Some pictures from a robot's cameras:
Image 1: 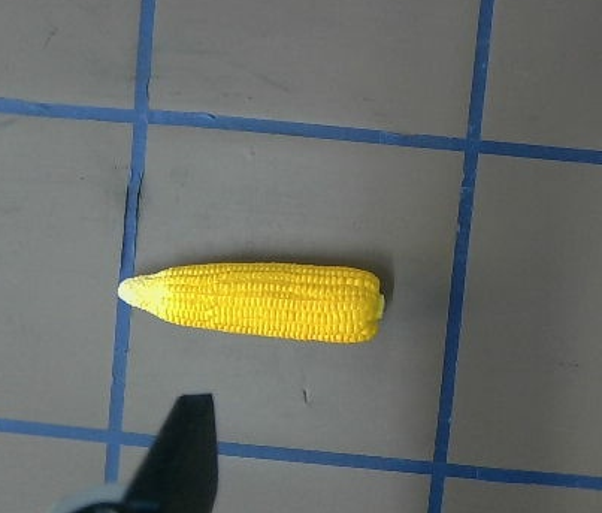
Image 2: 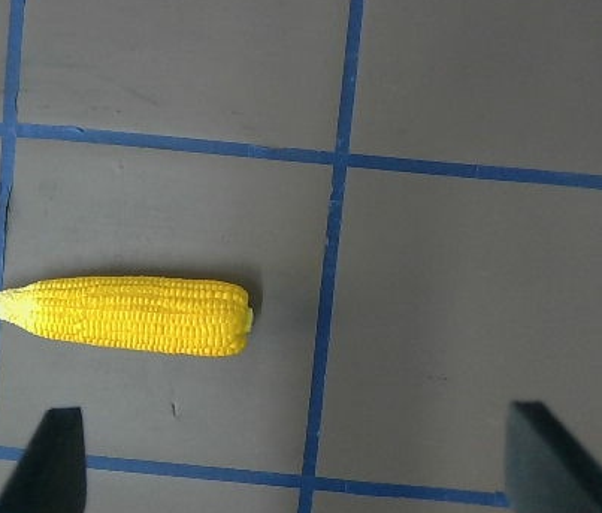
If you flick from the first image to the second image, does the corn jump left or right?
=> Left
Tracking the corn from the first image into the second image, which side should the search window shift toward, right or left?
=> Left
